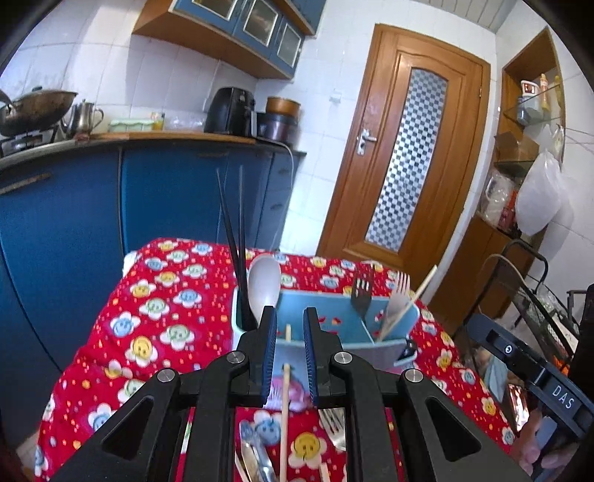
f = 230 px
depth to the surface at [272, 280] (meters)	0.191
the surface at [126, 119] depth estimate (meters)	0.714
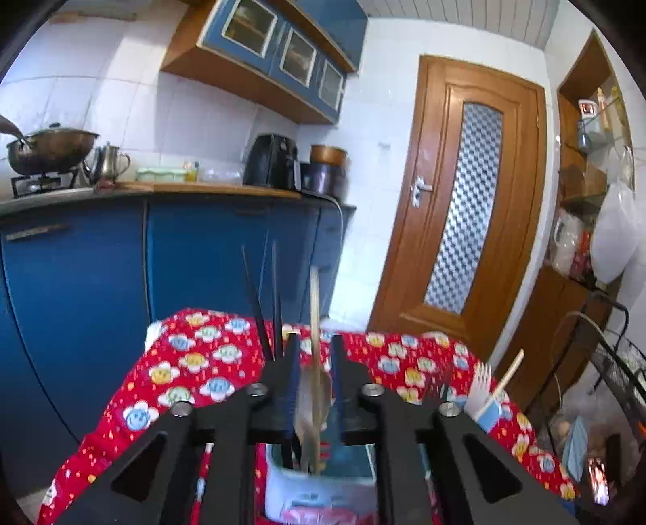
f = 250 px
depth to the surface at [424, 265] (meters)	1.380
the surface at [388, 216] depth estimate (meters)	1.443
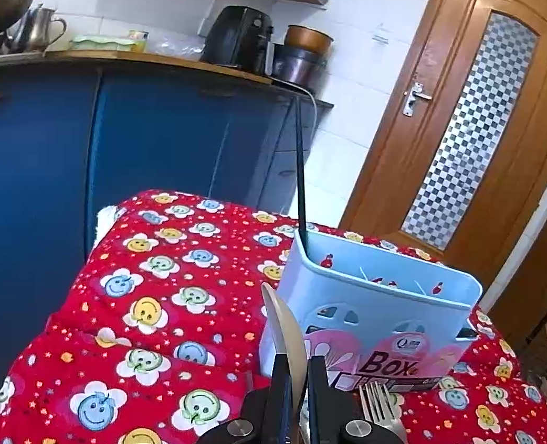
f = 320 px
depth to the surface at [486, 310] (meters)	1.348
the surface at [300, 375] depth estimate (meters)	0.104
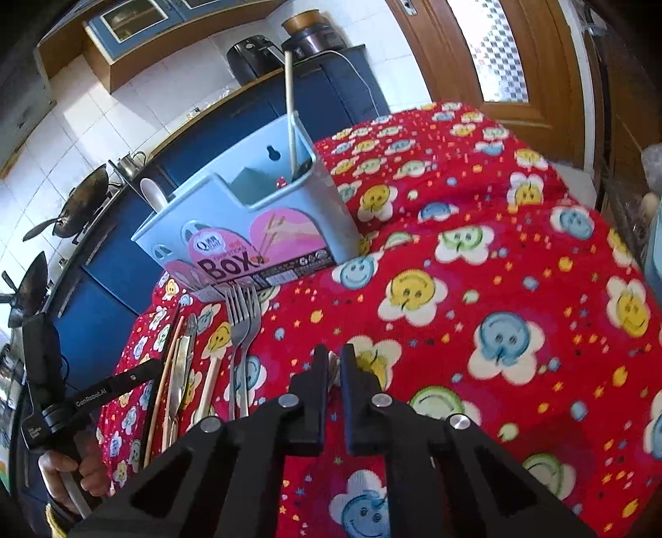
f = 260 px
depth to the surface at [322, 366] (meters)	0.102
the surface at [288, 378] depth estimate (meters)	0.148
